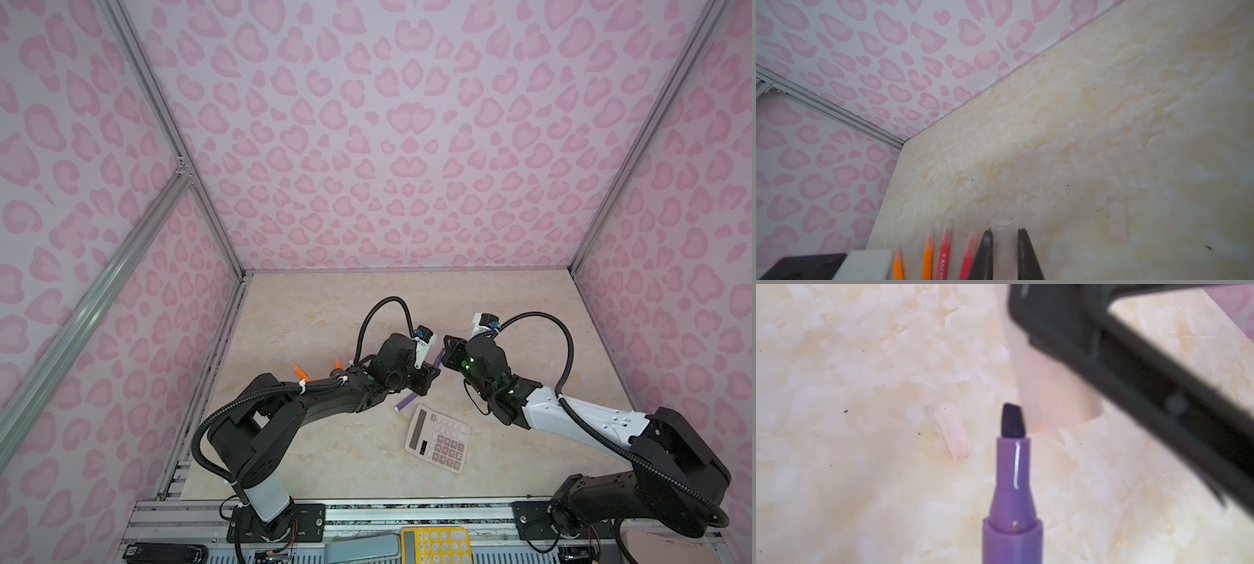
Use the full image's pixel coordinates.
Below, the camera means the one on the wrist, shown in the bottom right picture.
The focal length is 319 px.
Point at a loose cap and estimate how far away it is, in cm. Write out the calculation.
Location: (952, 431)
Edges: (939, 404), (966, 457)
Size in pixels = sqrt((966 - 939)**2 + (457 - 404)**2) = 59 px
Real size ~ 4.1 cm
Depth = focal length * real size / size in pixels = 319 * 4.1 / 59 = 22.2 cm
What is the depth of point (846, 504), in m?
0.180
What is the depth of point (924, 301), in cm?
25.9
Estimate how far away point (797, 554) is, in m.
0.163
